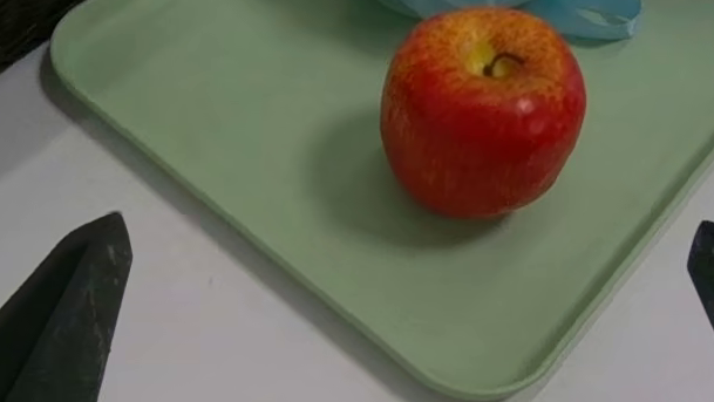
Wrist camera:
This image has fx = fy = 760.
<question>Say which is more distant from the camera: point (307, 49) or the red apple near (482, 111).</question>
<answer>point (307, 49)</answer>
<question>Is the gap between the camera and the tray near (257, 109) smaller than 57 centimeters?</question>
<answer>yes</answer>
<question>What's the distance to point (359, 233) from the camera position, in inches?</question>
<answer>12.4 inches</answer>
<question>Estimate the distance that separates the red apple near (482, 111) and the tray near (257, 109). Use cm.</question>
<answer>12.0 centimeters</answer>
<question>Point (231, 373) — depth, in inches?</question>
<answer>11.0 inches</answer>
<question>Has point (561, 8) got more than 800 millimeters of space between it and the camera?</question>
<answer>no</answer>
